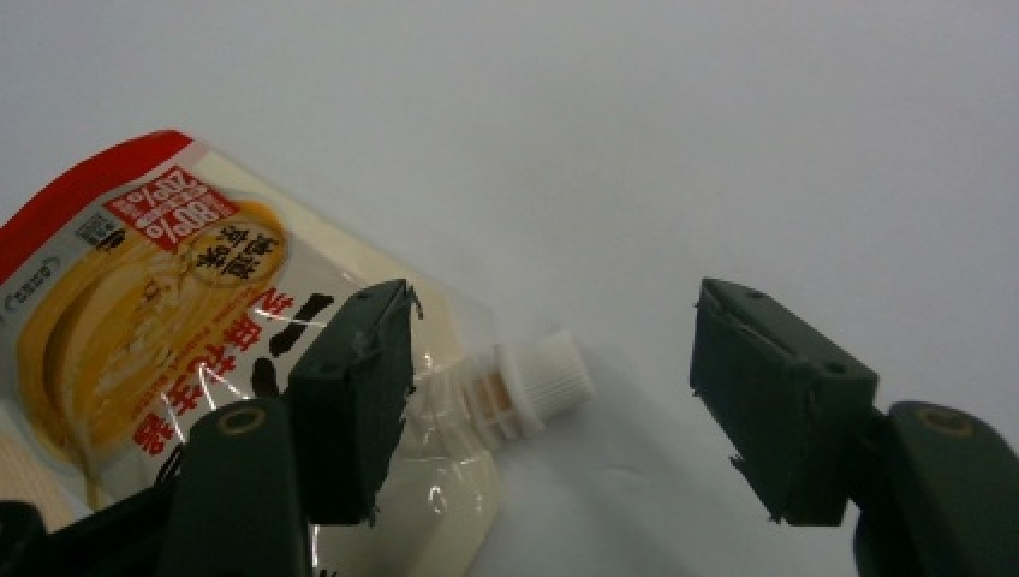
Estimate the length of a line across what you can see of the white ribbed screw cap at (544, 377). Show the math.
Physical size ≈ 1.9 cm
Edges: (508, 393), (581, 363)
Size in pixels = √((581 - 508)² + (393 - 363)²) = 79 px
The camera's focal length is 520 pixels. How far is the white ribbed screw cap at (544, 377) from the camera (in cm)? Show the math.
Depth = focal length · physical size / size in pixels = 520 · 1.9 / 79 = 12.5 cm
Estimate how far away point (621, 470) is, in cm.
12.8
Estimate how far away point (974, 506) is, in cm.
5.1
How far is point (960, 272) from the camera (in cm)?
14.8
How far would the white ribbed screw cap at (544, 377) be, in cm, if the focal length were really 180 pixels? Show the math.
Depth = focal length · physical size / size in pixels = 180 · 1.9 / 79 = 4.3 cm
